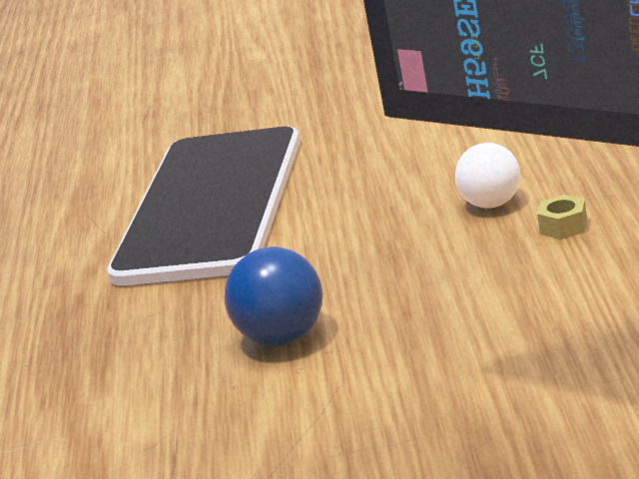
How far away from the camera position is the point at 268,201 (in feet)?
2.466

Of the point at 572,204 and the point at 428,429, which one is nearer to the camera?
the point at 428,429

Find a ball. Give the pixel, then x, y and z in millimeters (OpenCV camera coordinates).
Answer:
(487, 176), at (74, -28, 702)

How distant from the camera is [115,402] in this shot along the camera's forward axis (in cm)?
63.3

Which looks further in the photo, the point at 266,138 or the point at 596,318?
the point at 266,138

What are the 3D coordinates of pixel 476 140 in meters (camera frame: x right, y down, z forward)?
(0.077, -0.049, 0.788)

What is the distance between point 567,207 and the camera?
0.693 m

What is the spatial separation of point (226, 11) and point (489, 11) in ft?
1.800

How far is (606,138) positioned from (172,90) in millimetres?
464

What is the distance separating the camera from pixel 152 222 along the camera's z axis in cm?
75.5

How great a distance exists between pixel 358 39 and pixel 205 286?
285 mm

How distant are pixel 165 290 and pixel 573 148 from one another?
206 millimetres

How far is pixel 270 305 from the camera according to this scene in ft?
2.049

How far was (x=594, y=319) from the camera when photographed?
62.1 centimetres

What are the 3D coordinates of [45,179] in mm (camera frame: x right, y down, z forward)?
(-145, -32, 846)

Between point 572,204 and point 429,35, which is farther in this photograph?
point 572,204

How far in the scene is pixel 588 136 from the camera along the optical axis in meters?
0.505

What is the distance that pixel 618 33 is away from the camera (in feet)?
1.572
